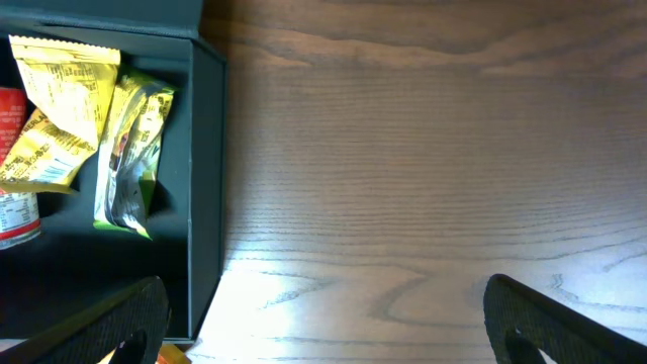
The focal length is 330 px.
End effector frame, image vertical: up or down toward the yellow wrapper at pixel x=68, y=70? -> Up
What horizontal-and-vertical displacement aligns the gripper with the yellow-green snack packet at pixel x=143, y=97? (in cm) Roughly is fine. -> 12 centimetres left / 3 centimetres up
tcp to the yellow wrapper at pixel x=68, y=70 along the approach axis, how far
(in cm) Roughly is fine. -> 13 centimetres
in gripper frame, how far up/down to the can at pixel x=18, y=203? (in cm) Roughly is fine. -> 3 centimetres down
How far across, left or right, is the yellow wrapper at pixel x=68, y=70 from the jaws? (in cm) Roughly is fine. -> 15 centimetres left
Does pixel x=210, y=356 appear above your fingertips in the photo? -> No
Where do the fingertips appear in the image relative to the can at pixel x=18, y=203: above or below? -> Below
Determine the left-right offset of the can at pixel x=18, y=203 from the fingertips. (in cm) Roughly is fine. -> 20 centimetres left
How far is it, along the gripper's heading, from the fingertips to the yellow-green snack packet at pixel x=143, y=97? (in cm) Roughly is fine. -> 15 centimetres
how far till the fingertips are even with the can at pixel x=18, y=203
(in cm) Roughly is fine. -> 11 centimetres
